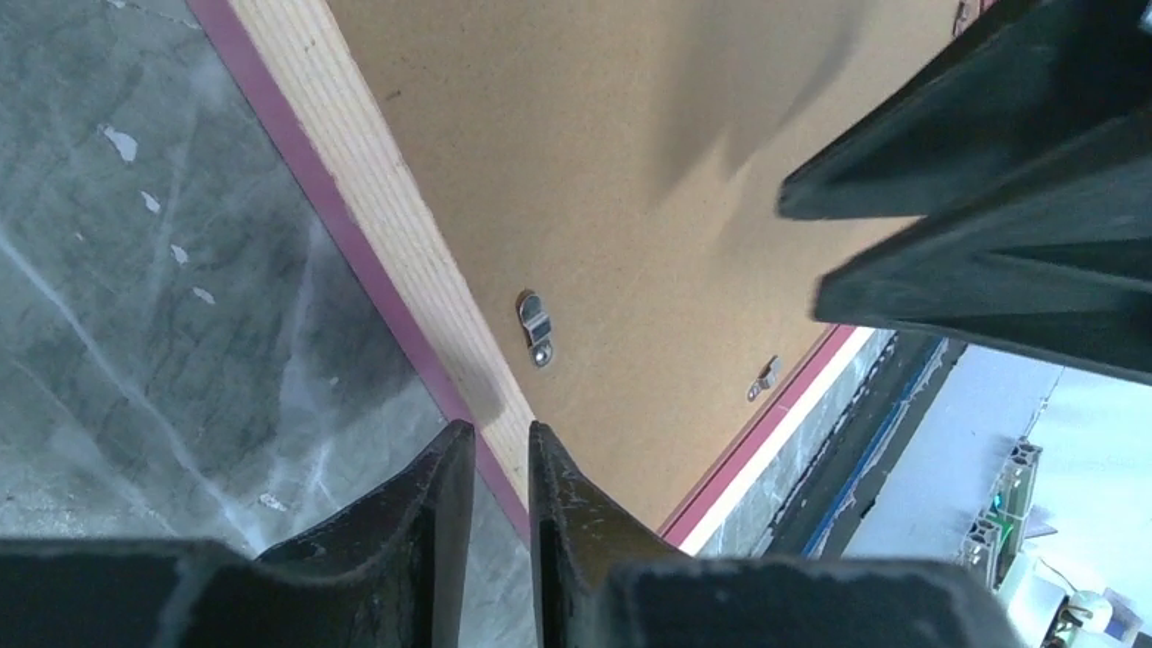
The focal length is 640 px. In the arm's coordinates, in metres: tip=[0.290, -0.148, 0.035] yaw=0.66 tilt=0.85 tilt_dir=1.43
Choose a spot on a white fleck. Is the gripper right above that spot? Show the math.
White fleck: pixel (125, 146)
Spot straight below the gripper: (441, 398)
Error right in the picture ≈ -0.062 m
Error up in the picture ≈ 0.063 m
Picture right, in the arm's axes = (cos(yaw), sin(yaw)) = (cos(0.66), sin(0.66)) = (0.790, 0.613)
Picture up, in the arm's axes = (-sin(yaw), cos(yaw)) = (-0.613, 0.790)
Move = error right * picture right + error up * picture up = -0.062 * (0.790, 0.613) + 0.063 * (-0.613, 0.790) = (-0.088, 0.012) m
Goal = tip + move = (0.290, -0.148) + (-0.088, 0.012) = (0.202, -0.136) m
Distance to move = sqrt((-0.088)^2 + 0.012^2) = 0.089 m
Lined up (within 0.02 m)? 0.089 >= 0.02, so no
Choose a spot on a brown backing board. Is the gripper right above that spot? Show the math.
Brown backing board: pixel (607, 121)
Spot straight below the gripper: (441, 398)
Error right in the picture ≈ 0.050 m
Error up in the picture ≈ 0.070 m
Picture right, in the arm's axes = (cos(yaw), sin(yaw)) = (cos(0.66), sin(0.66)) = (0.790, 0.613)
Picture up, in the arm's axes = (-sin(yaw), cos(yaw)) = (-0.613, 0.790)
Move = error right * picture right + error up * picture up = 0.050 * (0.790, 0.613) + 0.070 * (-0.613, 0.790) = (-0.003, 0.086) m
Goal = tip + move = (0.290, -0.148) + (-0.003, 0.086) = (0.287, -0.062) m
Distance to move = sqrt((-0.003)^2 + 0.086^2) = 0.086 m
Lined up (within 0.02 m)? 0.086 >= 0.02, so no
